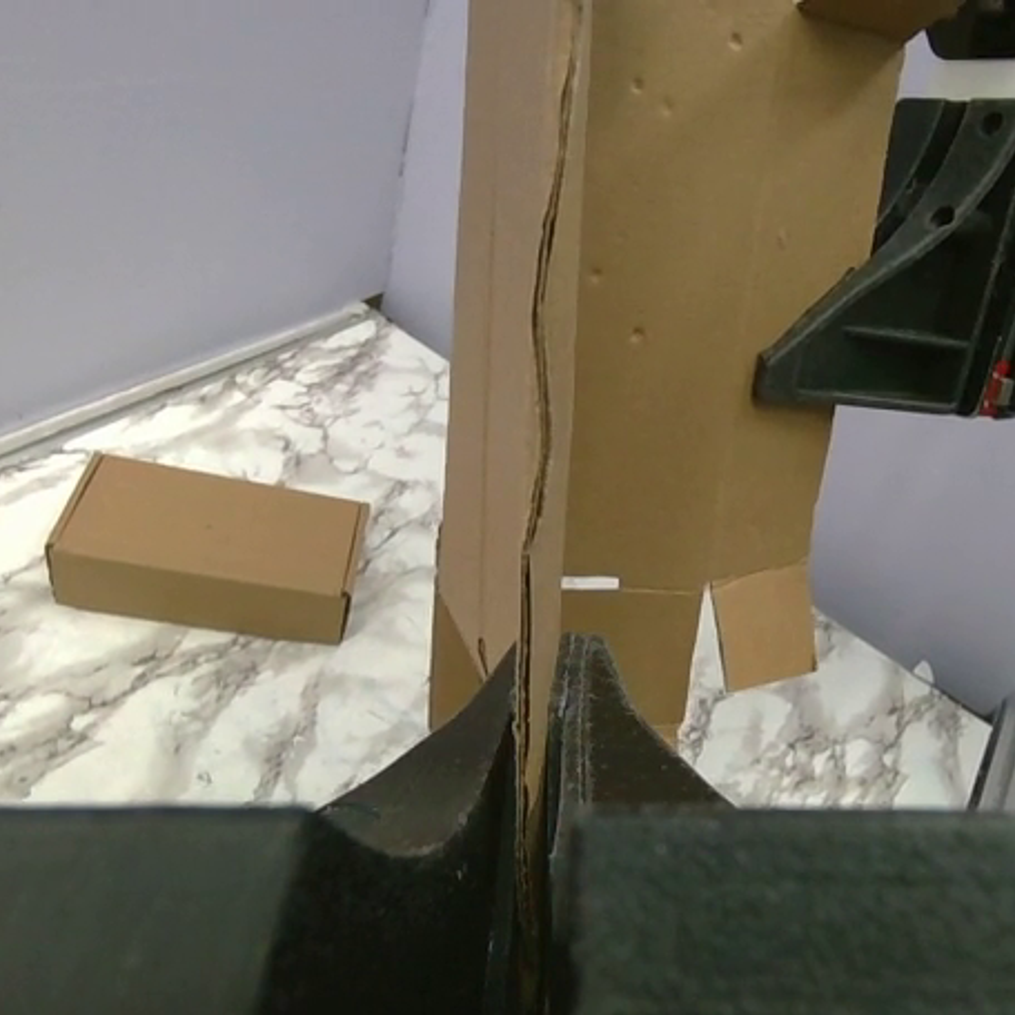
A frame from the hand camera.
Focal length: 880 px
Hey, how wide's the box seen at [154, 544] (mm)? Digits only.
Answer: 102
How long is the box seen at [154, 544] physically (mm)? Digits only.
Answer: 184
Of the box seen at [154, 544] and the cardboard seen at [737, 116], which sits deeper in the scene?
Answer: box
